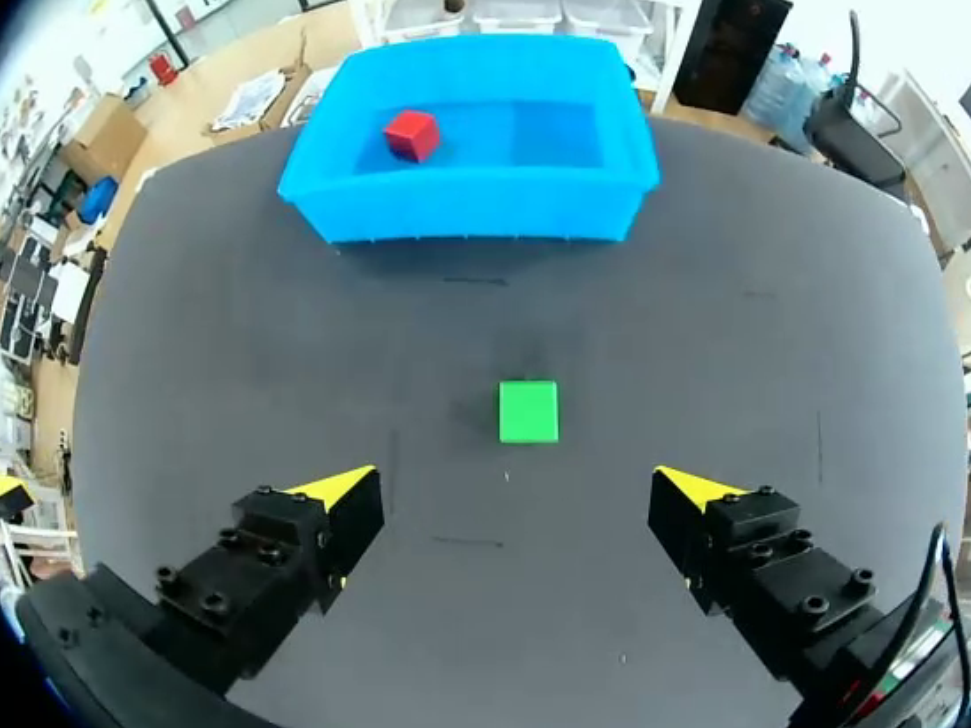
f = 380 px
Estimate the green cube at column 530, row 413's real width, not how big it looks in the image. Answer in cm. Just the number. 3.0
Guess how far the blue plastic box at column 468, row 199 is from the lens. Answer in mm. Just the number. 202
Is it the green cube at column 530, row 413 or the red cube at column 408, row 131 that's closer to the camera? green cube
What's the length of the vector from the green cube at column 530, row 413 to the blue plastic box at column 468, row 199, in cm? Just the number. 12.4
